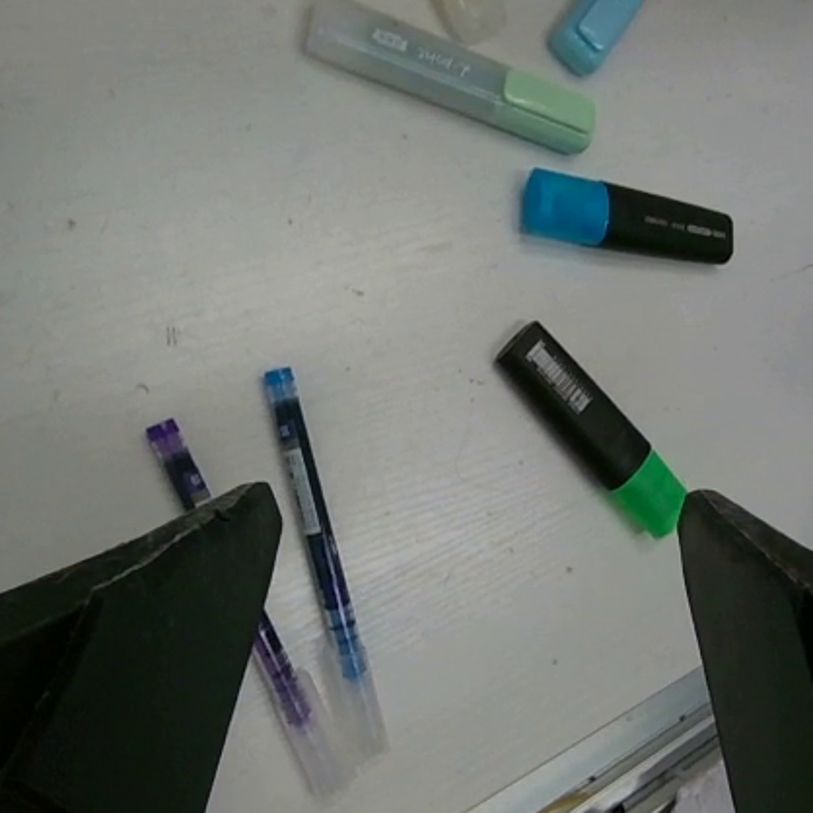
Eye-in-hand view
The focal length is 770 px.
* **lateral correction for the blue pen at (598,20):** right
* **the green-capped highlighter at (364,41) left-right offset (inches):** left by 2
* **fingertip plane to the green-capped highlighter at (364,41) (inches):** 8
